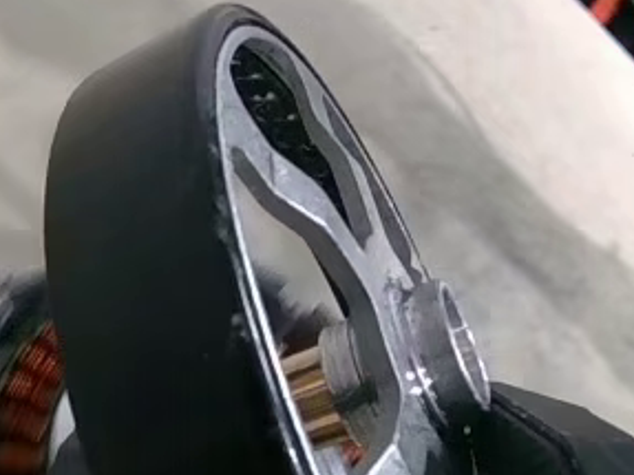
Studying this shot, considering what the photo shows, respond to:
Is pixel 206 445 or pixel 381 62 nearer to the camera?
pixel 206 445

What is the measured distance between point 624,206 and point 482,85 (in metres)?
0.087

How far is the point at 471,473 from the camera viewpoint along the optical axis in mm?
99

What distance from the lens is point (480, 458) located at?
0.324ft

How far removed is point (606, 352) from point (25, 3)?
8.83 inches

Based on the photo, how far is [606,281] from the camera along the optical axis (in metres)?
0.354

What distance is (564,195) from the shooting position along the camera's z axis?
0.378 metres

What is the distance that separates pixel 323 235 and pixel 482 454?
3.2 cm

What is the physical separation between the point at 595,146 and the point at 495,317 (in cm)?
17.9

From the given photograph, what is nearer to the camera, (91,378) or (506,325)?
(91,378)

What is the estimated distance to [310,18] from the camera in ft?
1.080

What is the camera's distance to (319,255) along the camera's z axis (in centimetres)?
10.8

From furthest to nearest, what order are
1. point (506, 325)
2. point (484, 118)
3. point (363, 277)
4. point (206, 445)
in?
point (484, 118) > point (506, 325) > point (363, 277) > point (206, 445)

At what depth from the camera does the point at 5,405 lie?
0.123 m

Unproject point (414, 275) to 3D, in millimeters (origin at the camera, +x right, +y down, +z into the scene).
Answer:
(14, 6, 131)

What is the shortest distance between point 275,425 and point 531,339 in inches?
9.63

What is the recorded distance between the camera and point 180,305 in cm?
6.4

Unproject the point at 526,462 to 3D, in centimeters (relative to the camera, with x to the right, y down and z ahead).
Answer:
(2.0, 2.2, 8.5)

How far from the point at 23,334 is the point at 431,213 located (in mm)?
191

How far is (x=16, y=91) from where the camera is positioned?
0.211m

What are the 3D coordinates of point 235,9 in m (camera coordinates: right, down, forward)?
(-0.009, -0.024, 0.095)

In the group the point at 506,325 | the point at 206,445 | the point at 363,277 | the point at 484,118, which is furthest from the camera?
the point at 484,118

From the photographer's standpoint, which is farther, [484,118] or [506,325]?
[484,118]
